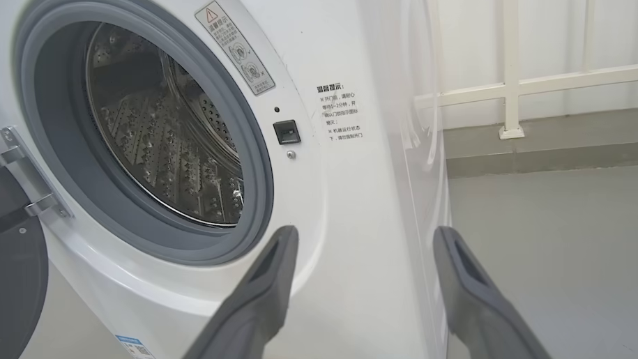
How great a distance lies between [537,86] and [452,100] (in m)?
0.220

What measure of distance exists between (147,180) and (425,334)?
45.8 cm

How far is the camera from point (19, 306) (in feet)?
1.497

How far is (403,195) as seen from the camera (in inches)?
11.64

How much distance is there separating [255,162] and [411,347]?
0.861ft

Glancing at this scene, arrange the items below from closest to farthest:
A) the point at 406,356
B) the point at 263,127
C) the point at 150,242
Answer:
1. the point at 263,127
2. the point at 406,356
3. the point at 150,242

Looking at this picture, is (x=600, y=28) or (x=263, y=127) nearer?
(x=263, y=127)

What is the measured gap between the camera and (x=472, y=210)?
0.820 m

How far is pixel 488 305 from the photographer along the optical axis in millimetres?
67

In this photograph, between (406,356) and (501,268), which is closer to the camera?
(406,356)

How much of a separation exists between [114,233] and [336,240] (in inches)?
13.11

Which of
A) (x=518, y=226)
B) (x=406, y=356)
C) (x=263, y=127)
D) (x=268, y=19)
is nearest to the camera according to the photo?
(x=268, y=19)

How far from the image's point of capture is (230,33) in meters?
0.280

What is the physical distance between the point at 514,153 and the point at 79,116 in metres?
0.929

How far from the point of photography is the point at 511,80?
33.57 inches

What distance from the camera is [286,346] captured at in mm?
452

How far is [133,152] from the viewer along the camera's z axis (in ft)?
1.809

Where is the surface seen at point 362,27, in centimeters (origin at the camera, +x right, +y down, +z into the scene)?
(3.0, -10.2, 22.6)

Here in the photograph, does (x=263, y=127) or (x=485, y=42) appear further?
(x=485, y=42)

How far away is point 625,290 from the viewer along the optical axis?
0.510 meters

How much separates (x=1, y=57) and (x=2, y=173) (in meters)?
0.147

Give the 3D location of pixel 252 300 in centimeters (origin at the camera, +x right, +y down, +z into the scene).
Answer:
(-1.4, 2.6, 7.6)

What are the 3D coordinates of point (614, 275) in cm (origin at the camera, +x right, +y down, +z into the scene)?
(52.2, 17.1, 53.8)
